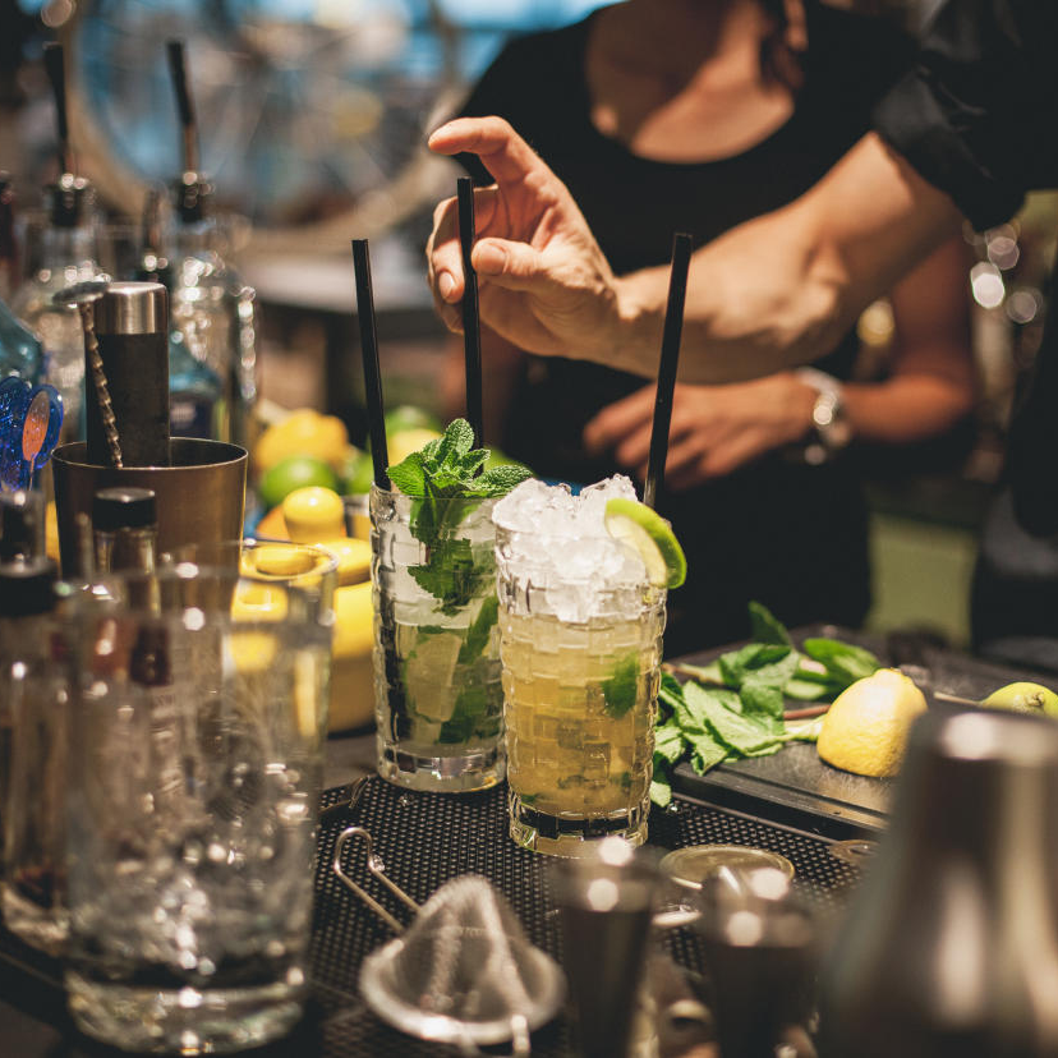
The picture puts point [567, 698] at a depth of 87.8 centimeters.
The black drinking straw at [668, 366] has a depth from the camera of 91.2 centimeters.
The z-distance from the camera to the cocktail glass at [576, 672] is 87.4 centimeters.
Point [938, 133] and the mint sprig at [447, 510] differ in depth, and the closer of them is the mint sprig at [447, 510].
